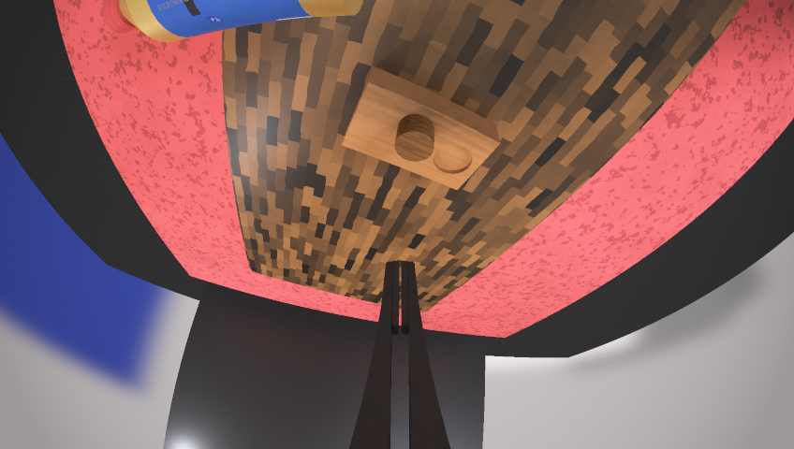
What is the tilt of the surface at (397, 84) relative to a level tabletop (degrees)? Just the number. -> 90
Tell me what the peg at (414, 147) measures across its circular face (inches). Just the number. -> 0.8
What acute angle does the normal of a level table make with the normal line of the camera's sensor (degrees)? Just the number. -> 55
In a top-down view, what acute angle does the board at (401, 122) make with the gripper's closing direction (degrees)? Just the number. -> 25
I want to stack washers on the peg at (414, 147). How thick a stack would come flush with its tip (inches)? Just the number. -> 0.6
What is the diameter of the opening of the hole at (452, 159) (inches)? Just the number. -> 0.9
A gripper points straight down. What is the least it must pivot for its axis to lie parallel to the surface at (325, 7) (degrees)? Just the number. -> 42
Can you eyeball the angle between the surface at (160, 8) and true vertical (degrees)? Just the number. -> 76
